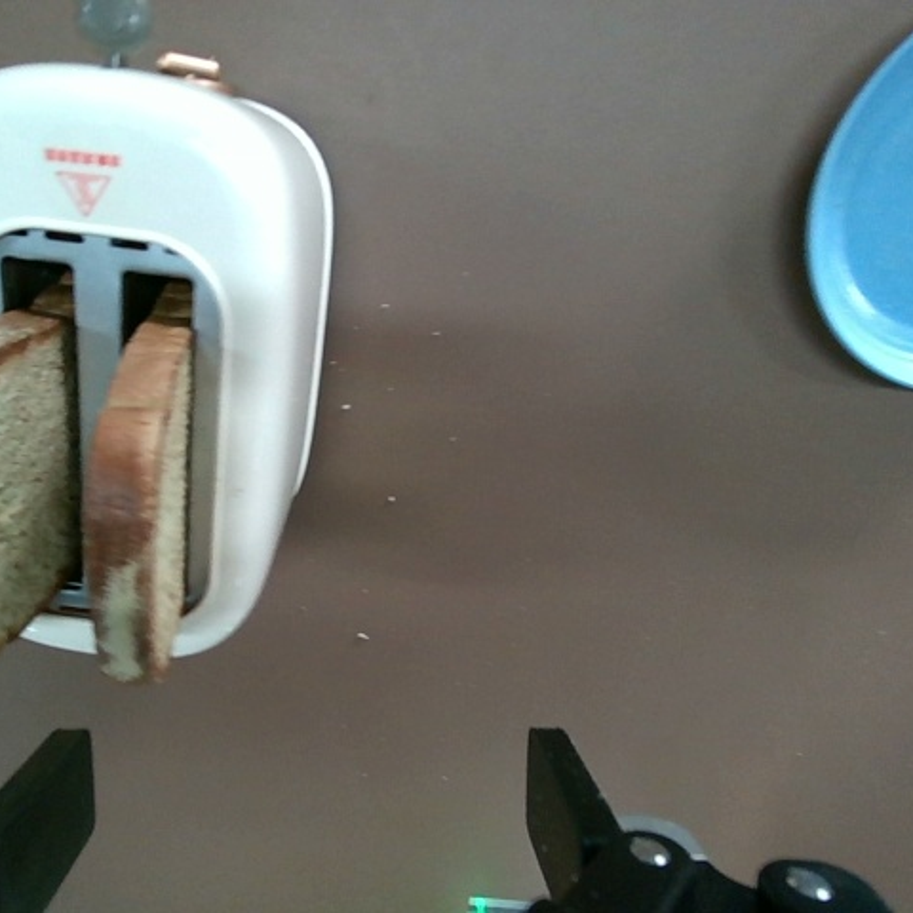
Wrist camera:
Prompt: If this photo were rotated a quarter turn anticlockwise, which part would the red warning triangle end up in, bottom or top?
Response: bottom

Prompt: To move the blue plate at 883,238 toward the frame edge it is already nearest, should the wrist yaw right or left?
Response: left

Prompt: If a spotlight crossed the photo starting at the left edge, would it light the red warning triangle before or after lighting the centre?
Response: before

